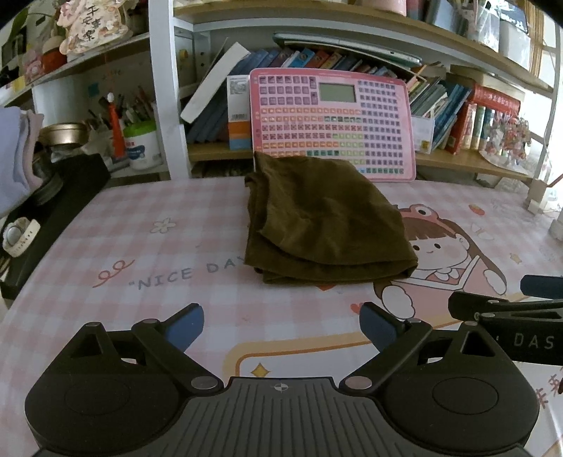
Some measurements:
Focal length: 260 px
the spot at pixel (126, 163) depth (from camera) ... 50.0 centimetres
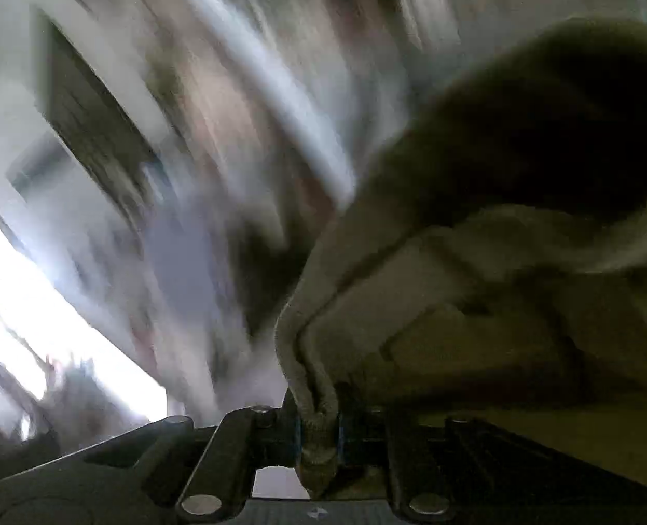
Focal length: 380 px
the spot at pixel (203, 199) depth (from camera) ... 99.8 centimetres
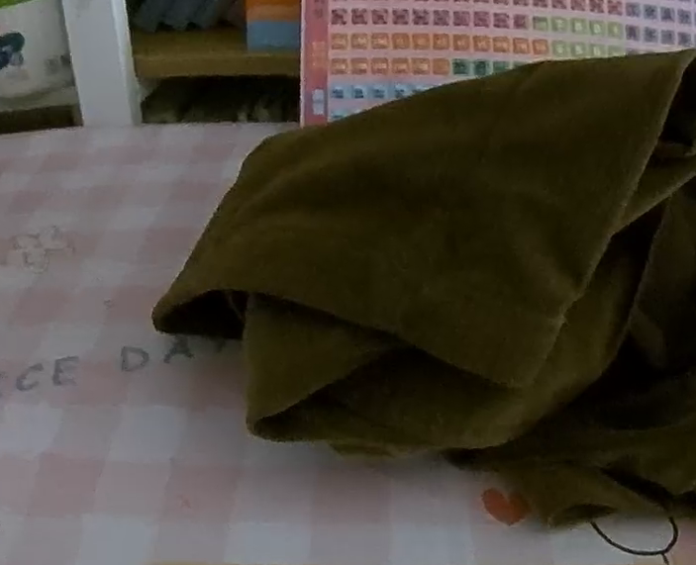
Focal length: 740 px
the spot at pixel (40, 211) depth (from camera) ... 40.7 centimetres
